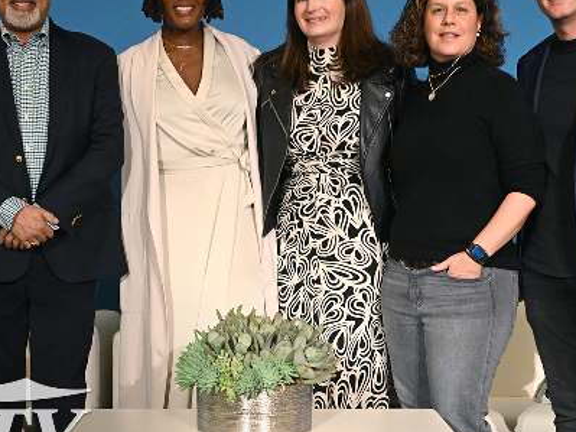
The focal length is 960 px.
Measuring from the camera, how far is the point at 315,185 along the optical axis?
9.63ft

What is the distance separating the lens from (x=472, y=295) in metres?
2.62

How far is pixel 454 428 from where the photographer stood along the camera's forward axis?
8.67 ft

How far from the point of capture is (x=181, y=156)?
3.14m

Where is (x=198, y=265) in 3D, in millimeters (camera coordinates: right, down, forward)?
(-295, 161, 3150)

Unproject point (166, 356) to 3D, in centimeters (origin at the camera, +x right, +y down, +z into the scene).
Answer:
(-40, 46, 313)

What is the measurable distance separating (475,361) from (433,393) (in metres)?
0.14

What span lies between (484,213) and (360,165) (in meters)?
0.44

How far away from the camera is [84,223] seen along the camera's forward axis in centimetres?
299

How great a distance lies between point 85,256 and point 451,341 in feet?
3.76

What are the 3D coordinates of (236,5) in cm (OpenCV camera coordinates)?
(-23, -93, 423)

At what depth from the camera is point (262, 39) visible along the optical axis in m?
4.25

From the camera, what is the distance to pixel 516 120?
2.63 metres

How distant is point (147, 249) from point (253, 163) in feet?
1.46

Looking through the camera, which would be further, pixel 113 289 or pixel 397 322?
pixel 113 289

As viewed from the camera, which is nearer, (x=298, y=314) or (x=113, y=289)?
(x=298, y=314)

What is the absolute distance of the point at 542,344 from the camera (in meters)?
2.87

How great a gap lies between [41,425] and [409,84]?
5.23ft

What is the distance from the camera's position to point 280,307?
3009mm

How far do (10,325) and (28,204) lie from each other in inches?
15.8
